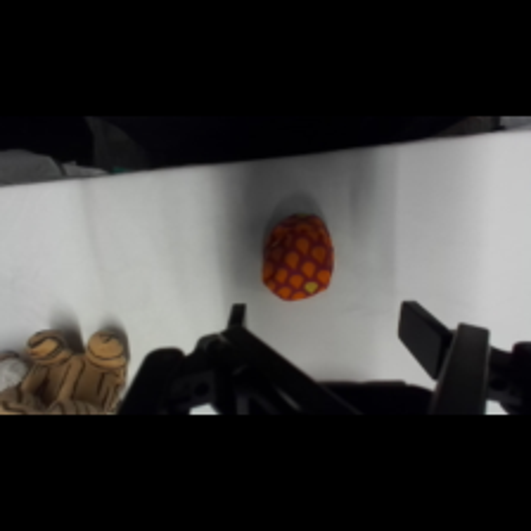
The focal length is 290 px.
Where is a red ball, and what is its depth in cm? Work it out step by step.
Location: (297, 257)
Edges: (298, 214), (298, 299)
Size in pixels = 299 - 214 = 85 px
Actual size: about 6.8 cm
Depth = focal length * actual size / size in pixels = 290 * 6.8 / 85 = 23.2 cm
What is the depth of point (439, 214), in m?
0.262
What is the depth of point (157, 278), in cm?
27.0
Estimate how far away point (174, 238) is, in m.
0.263
